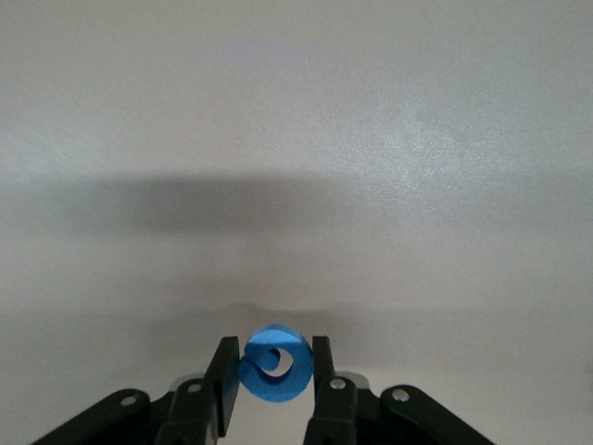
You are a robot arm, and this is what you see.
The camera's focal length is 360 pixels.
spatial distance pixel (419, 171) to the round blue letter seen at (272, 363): 11 cm
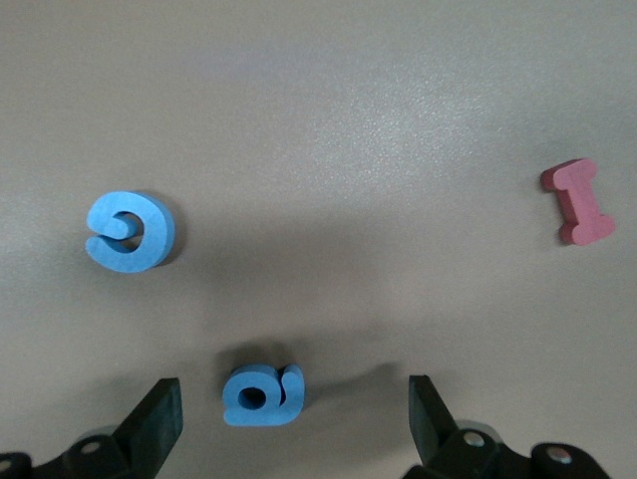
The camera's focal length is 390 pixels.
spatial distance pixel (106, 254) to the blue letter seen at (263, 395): 9 cm
